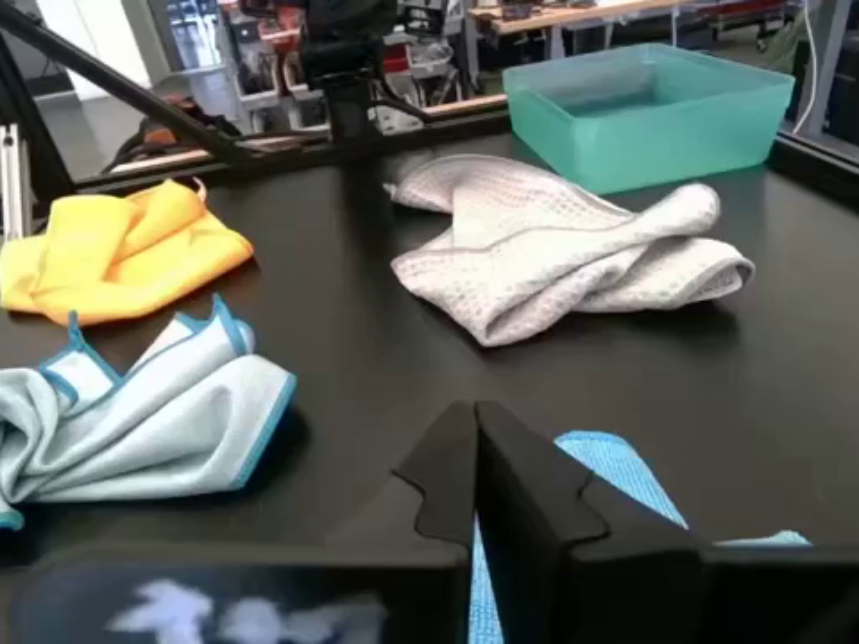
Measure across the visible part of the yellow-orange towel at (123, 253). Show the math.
True size ≈ 20.9 cm
Edges: (1, 273), (239, 235)
Size in pixels = sqrt((239 - 1)^2 + (273 - 235)^2) = 241 px
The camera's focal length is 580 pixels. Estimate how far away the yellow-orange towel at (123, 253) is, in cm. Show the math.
Distance = focal length * true size / size in pixels = 580 * 20.9 / 241 = 50.3 cm
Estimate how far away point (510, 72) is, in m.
0.658
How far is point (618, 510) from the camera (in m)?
0.064
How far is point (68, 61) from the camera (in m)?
0.603
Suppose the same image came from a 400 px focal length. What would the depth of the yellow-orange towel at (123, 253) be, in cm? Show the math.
Distance = focal length * true size / size in pixels = 400 * 20.9 / 241 = 34.7 cm
